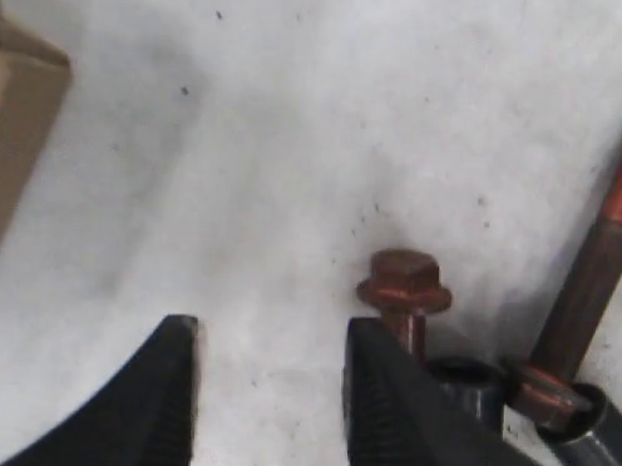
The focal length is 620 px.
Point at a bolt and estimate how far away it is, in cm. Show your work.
Pixel: (406, 283)
Endpoints: (365, 278), (437, 314)
Size in pixels = √((437 - 365)² + (314 - 278)²) = 80 px
Real size ≈ 1.7 cm
Depth = focal length × real size / size in pixels = 620 × 1.7 / 80 = 13.2 cm
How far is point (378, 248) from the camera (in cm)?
14.7
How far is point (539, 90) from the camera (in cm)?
14.2
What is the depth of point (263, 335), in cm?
14.9
